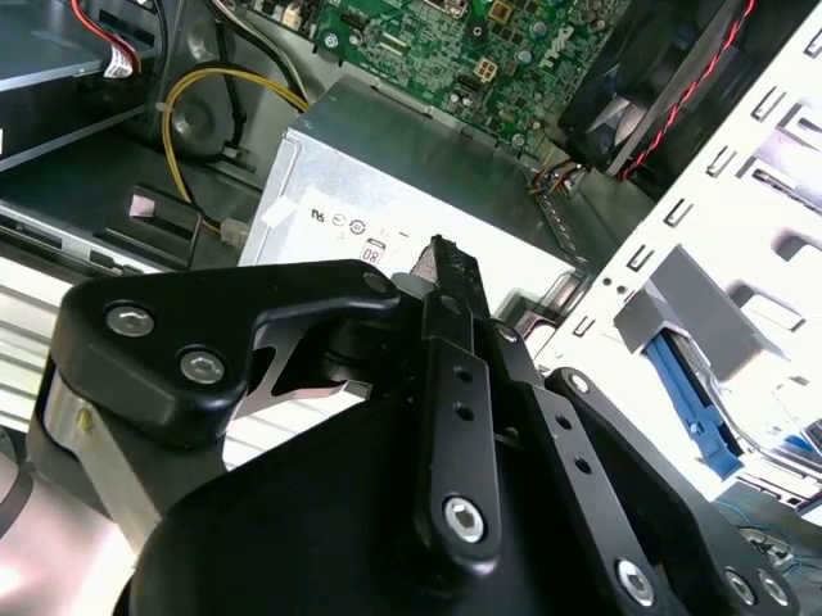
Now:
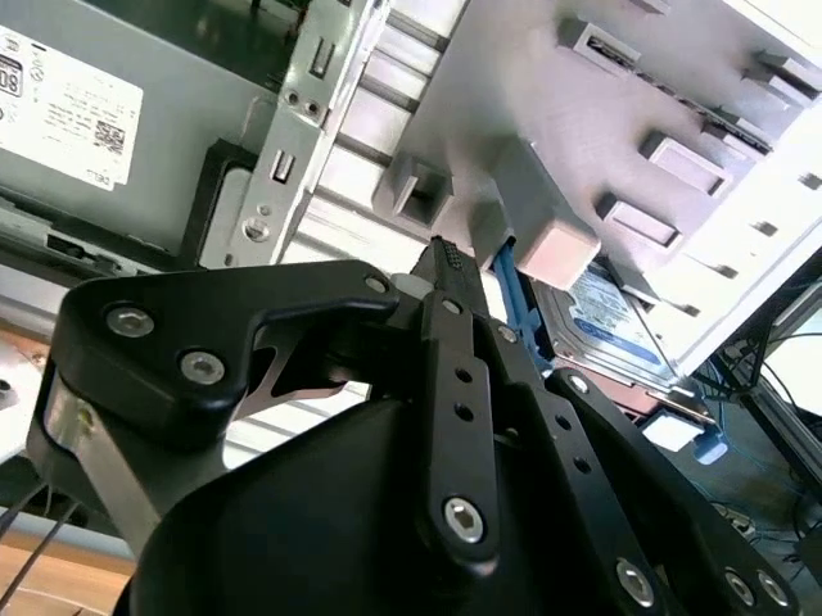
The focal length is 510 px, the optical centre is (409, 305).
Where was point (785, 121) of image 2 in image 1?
out of view
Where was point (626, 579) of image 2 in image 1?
on the gripper
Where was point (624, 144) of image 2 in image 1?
[765, 247]
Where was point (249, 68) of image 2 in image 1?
[545, 240]
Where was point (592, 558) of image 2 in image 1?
on the gripper
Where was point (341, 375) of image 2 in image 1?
on the gripper
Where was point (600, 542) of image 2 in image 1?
on the gripper
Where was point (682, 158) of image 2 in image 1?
[817, 261]
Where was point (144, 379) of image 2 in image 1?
on the gripper
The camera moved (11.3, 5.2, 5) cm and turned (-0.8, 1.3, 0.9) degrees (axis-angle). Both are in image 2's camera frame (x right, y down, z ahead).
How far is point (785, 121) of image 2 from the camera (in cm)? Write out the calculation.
Match in image 1: out of view, so can't triangulate
Depth ~ 31.7 cm
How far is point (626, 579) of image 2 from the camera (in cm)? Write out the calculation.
Match in image 1: it moves with the camera, so can't triangulate
Depth ~ 6.5 cm
